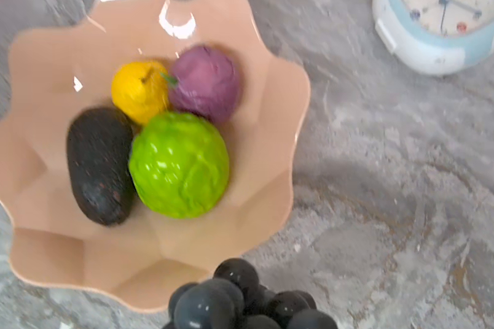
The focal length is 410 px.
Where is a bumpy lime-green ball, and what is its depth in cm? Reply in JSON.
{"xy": [177, 153], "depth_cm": 28.2}
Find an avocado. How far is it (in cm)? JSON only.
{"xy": [99, 130], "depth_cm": 31.1}
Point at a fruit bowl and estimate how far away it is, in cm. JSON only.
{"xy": [132, 261], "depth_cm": 30.7}
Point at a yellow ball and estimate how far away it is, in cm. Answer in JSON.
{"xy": [140, 89], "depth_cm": 32.4}
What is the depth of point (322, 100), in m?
0.364
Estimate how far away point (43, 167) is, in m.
0.342
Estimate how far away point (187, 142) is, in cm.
28.5
